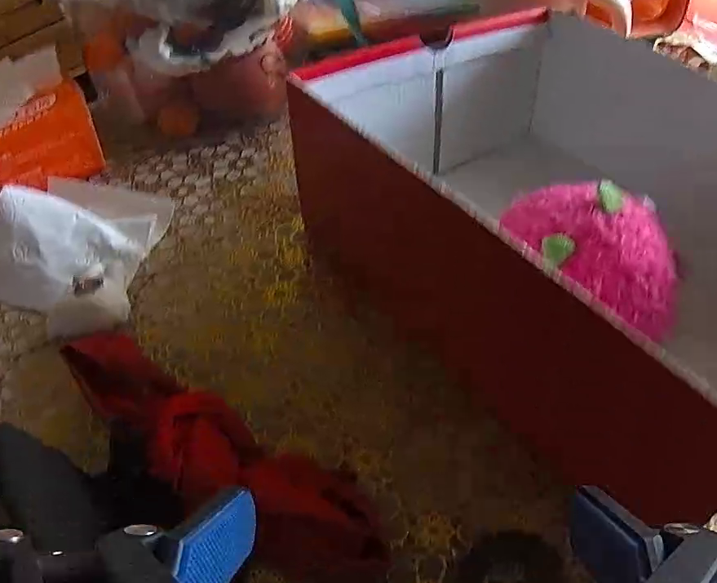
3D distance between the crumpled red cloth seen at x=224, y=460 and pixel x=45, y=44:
61 inches.
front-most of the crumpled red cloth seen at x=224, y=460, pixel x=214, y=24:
The crumpled red cloth seen at x=224, y=460.
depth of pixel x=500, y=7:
18 inches.
